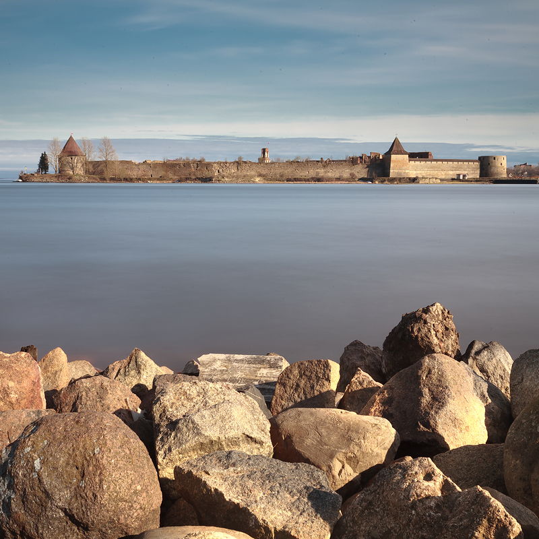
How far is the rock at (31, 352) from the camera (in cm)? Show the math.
Opposite edges: (20, 348), (37, 358)
True size: about 17.5 cm
Size in pixels = sqrt((37 - 20)^2 + (358 - 348)^2) = 20 px
Focal length: about 620 px
Distance from the camera = focal length * true size / size in pixels = 620 * 17.5 / 20 = 542.5 cm
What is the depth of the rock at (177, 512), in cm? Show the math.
Opposite edges: (161, 520), (198, 520)
True size: about 16.6 cm
Size in pixels = 198 - 161 = 37 px
Distance from the camera = focal length * true size / size in pixels = 620 * 16.6 / 37 = 278.2 cm
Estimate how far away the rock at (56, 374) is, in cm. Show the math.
Opposite edges: (51, 350), (58, 390)
True size: about 30.8 cm
Size in pixels = sqrt((58 - 51)^2 + (390 - 350)^2) = 41 px
Distance from the camera = focal length * true size / size in pixels = 620 * 30.8 / 41 = 465.8 cm
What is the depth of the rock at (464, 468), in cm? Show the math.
Opposite edges: (432, 460), (503, 460)
True size: about 33.3 cm
Size in pixels = 503 - 432 = 71 px
Distance from the camera = focal length * true size / size in pixels = 620 * 33.3 / 71 = 290.8 cm
